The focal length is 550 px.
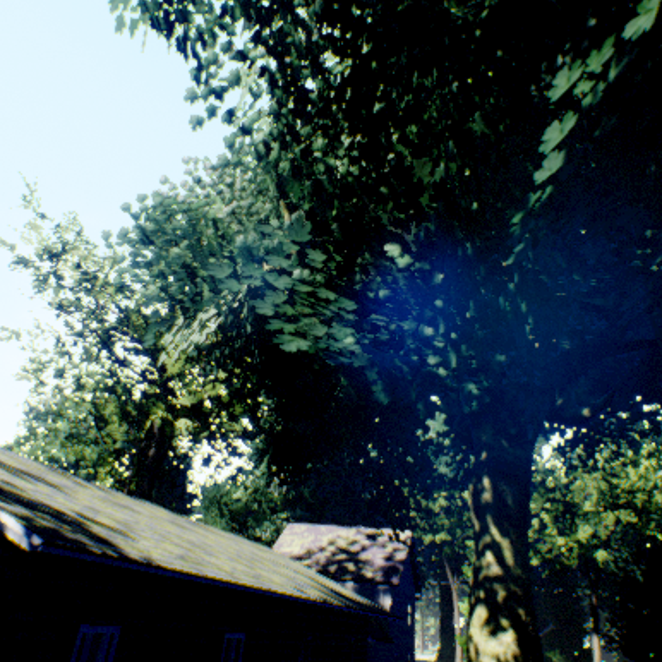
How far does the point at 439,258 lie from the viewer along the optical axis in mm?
8445

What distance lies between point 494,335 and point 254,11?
22.1 feet

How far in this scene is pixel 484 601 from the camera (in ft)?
44.1

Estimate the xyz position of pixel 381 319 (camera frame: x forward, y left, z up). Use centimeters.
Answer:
(1153, -105, 27)

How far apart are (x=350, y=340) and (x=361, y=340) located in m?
0.67

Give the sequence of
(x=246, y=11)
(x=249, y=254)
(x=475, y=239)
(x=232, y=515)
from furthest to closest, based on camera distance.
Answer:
(x=232, y=515) → (x=249, y=254) → (x=475, y=239) → (x=246, y=11)

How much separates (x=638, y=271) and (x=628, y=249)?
0.36 meters

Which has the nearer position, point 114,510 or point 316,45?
point 316,45

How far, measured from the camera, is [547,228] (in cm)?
809

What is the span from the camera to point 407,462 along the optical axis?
759 inches

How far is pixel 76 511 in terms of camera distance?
31.7 feet

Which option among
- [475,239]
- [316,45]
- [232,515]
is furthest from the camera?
[232,515]

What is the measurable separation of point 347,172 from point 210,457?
2508cm

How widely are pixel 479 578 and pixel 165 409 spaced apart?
64.4ft

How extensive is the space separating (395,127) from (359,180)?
3.89 ft

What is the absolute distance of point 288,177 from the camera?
1278 centimetres

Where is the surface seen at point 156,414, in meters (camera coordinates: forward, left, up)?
(29.75, 9.37, -4.36)

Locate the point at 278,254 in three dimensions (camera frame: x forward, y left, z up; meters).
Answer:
(13.64, 1.32, 1.96)

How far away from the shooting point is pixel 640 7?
5.56 m

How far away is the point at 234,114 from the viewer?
36.7 feet

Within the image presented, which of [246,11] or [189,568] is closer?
[246,11]

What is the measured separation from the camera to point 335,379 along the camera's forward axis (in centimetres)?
1502

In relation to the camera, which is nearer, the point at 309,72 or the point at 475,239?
the point at 309,72
